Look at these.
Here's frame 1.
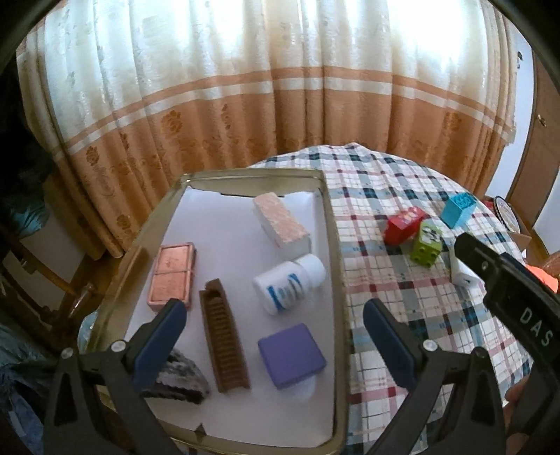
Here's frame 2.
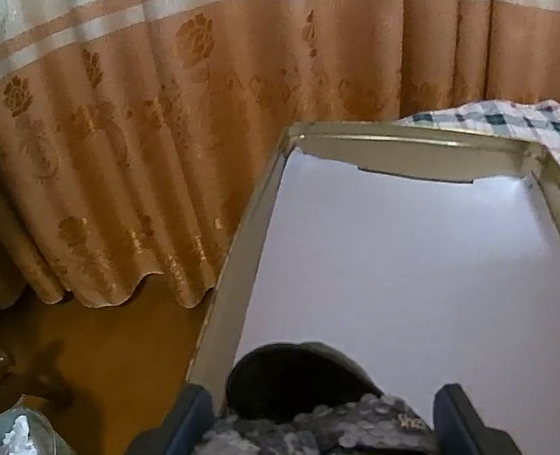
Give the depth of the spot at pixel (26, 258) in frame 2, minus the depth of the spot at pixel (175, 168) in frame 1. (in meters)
0.32 metres
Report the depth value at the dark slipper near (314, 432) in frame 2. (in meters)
around 0.09 metres
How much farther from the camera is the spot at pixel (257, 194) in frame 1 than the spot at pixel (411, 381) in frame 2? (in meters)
0.12 metres
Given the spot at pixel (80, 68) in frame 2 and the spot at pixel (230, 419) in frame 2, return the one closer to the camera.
the spot at pixel (230, 419) in frame 2
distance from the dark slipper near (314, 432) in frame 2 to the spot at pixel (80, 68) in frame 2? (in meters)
around 0.80 metres
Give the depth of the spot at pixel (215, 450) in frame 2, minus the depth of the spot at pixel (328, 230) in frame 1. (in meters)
-0.12 metres
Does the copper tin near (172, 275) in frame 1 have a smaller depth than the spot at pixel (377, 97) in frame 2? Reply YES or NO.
YES
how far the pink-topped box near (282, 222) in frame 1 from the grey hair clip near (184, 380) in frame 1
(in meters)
around 0.15 metres
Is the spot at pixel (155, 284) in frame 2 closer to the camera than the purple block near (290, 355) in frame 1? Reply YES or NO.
NO
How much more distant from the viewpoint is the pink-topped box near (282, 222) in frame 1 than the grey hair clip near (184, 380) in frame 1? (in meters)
around 0.08 metres
